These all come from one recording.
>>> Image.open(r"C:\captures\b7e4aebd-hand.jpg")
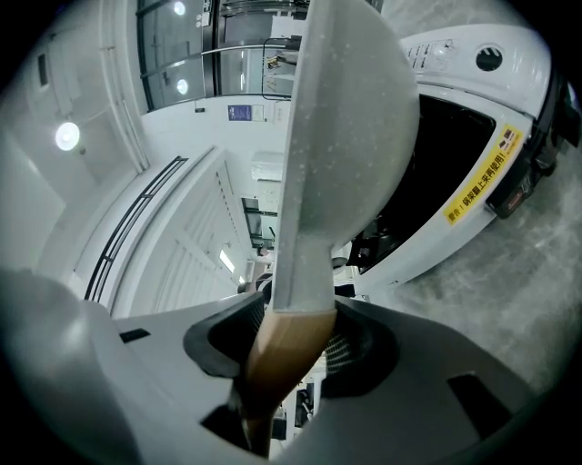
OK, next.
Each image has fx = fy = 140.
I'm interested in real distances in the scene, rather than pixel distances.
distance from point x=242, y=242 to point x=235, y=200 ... 2.0 metres
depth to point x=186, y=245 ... 1.9 metres
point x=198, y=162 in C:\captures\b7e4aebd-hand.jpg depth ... 2.0 metres
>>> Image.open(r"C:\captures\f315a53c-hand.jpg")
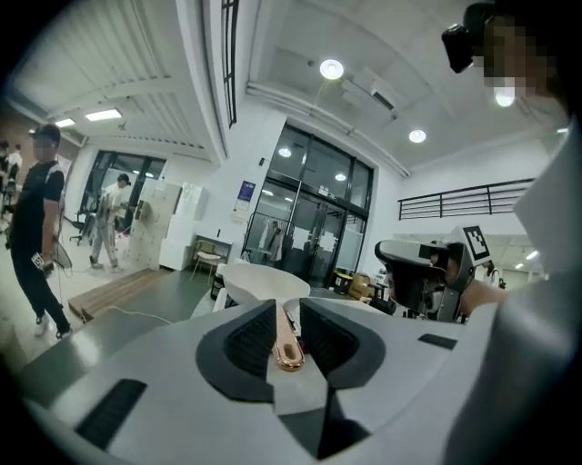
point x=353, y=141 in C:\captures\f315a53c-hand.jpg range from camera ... 3.5 metres
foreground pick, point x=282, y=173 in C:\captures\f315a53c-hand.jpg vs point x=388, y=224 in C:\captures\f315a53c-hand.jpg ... Point x=282, y=173 in C:\captures\f315a53c-hand.jpg
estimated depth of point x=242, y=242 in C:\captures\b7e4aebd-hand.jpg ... 5.0 metres
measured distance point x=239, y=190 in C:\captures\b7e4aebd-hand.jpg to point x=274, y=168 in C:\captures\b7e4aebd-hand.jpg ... 1.3 metres
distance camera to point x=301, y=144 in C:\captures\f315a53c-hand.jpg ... 3.5 metres
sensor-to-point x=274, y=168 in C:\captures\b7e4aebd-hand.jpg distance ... 2.5 metres
